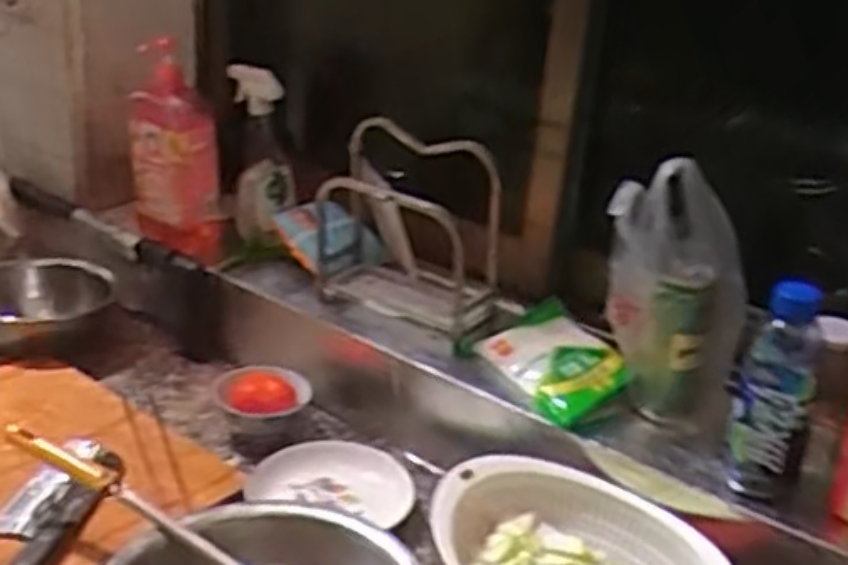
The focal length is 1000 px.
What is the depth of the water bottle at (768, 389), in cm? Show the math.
Endpoints: (789, 278), (756, 499)
Actual size ≈ 20.5 cm
Size in the image = √((789 - 756)² + (499 - 278)²) = 223 px
Depth = focal length · actual size / size in the image = 1000 · 20.5 / 223 = 91.9 cm
